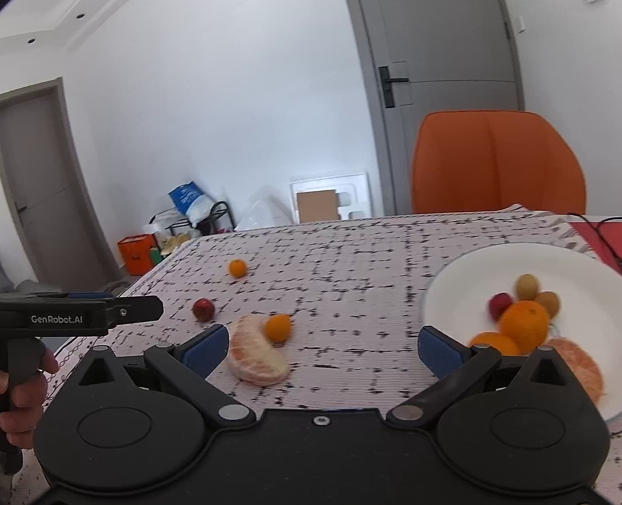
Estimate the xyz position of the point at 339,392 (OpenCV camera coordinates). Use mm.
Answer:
(20, 101, 197)

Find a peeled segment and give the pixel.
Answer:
(258, 357)

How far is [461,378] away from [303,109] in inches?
67.10

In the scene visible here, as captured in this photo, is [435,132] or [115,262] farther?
[115,262]

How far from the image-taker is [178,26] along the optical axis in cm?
140.3

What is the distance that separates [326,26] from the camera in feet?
4.163

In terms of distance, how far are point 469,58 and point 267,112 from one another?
1.194 meters

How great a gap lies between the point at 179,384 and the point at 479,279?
10.00 inches

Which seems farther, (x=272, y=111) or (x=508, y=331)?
(x=272, y=111)

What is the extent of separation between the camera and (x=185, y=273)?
1.434 feet

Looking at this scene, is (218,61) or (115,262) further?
(115,262)

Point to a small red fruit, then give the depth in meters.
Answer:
(500, 304), 0.200 meters

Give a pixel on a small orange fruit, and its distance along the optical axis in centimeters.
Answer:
(278, 328), 25.5 centimeters

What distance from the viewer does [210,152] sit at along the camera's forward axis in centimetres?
181.1

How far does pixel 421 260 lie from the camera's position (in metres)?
0.323

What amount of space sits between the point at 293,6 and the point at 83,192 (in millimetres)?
2219

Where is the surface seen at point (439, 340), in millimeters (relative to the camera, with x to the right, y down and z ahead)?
(49, 34, 103)

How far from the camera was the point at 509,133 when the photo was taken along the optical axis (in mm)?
574

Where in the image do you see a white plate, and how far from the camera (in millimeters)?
(472,280), 237 millimeters

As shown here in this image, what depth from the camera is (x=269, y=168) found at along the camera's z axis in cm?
176.8

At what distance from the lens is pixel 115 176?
6.887ft
